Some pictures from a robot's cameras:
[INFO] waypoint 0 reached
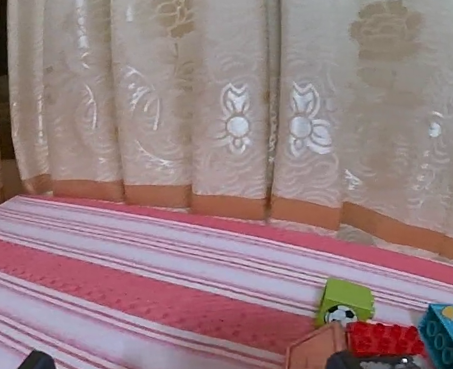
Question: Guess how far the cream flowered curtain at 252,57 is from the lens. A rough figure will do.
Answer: 33 cm.

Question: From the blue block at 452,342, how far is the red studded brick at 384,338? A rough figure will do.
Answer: 6 cm.

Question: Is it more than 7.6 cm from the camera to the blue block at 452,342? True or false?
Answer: True.

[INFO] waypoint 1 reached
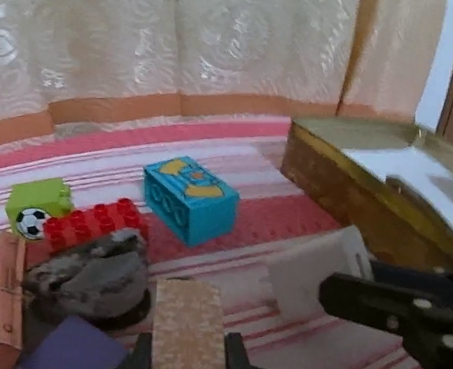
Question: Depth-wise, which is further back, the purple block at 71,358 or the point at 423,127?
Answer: The point at 423,127.

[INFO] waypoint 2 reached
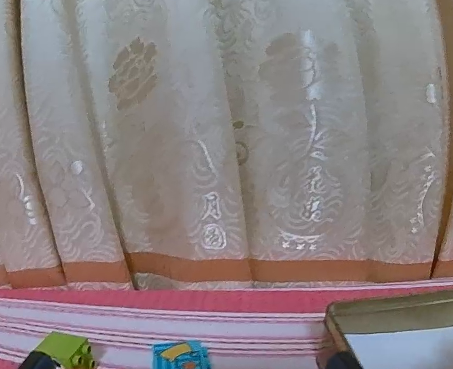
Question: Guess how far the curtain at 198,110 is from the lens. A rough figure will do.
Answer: 34 cm.

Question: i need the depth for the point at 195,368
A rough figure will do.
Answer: 20 cm.

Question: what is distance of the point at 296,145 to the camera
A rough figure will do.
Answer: 36 cm.

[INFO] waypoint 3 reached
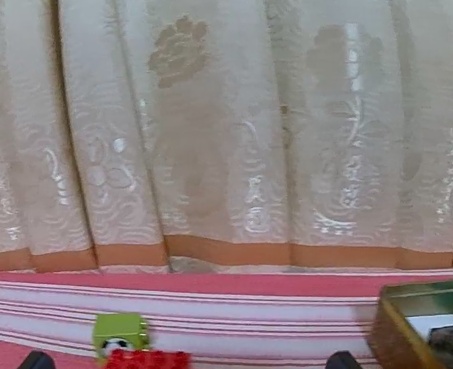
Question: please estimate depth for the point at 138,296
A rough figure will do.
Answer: 33 cm.

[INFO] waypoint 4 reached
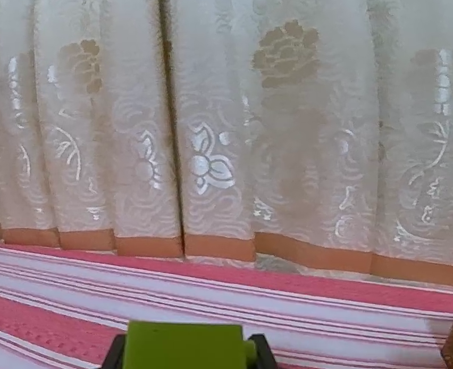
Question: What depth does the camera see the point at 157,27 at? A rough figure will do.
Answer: 34 cm.

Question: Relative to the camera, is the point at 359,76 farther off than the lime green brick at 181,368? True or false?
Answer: True.

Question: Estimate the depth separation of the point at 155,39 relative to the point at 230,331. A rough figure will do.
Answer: 25 cm.

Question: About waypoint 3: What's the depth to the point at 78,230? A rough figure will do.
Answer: 37 cm.

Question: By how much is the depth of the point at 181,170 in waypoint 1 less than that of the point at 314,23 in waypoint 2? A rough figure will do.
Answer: 10 cm.

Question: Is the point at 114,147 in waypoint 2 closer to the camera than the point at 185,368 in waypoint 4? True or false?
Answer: False.

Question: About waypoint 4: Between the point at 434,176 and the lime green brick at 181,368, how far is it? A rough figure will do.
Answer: 39 cm.

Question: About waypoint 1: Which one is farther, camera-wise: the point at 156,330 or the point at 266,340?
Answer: The point at 266,340.

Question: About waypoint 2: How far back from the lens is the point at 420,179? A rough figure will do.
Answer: 37 cm.

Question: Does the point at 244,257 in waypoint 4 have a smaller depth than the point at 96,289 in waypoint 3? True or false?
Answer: False.

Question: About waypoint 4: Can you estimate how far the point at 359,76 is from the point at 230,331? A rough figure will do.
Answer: 32 cm.

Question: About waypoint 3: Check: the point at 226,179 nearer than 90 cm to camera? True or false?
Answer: True.

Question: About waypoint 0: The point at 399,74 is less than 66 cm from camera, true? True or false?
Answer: True.

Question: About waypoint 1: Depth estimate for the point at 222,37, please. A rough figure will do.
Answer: 37 cm.

